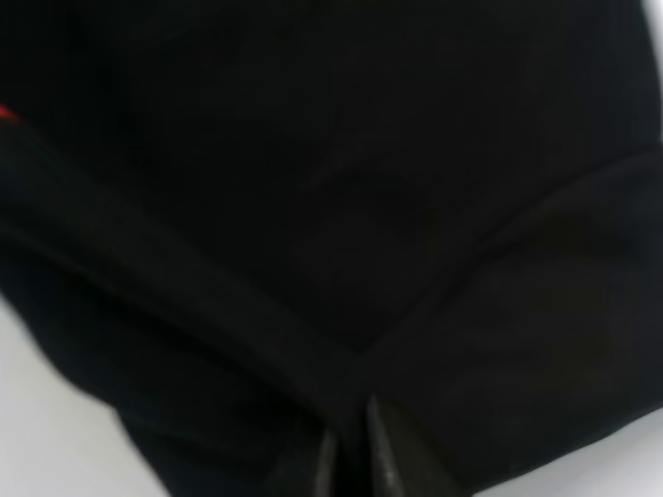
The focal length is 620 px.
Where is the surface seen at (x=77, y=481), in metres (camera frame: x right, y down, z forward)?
(-0.084, 0.077, 0.211)

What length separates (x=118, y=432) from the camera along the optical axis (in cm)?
21.0

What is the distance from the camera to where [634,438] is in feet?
0.696

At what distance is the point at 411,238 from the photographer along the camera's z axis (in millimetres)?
205

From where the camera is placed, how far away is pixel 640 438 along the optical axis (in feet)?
0.697

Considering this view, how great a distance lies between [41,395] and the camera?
20.9 cm

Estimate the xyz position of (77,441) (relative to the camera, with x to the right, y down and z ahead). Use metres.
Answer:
(-0.084, 0.063, 0.210)

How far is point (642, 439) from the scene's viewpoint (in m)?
0.213

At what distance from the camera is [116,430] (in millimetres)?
210

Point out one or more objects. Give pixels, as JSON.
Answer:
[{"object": "cloth", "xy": [311, 156]}]

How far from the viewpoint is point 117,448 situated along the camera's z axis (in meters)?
0.209
